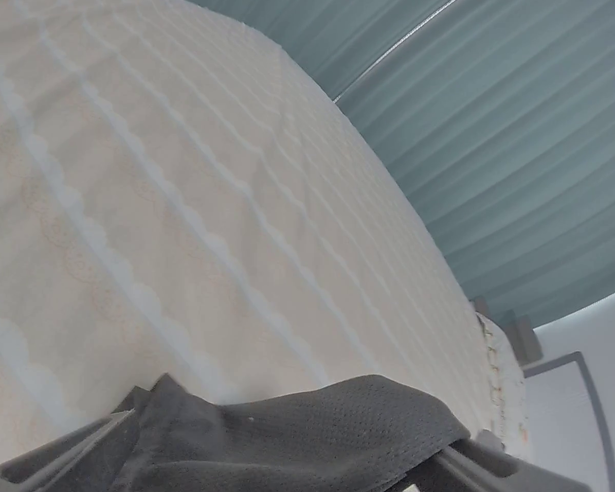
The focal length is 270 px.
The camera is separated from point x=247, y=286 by twenty-one centimetres.
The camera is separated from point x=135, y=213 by sixteen centimetres.
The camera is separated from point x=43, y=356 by eight centimetres.
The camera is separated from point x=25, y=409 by six centimetres.
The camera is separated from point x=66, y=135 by fifteen centimetres.
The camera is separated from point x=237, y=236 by twenty-three centimetres.
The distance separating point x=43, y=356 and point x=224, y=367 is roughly eleven centimetres.
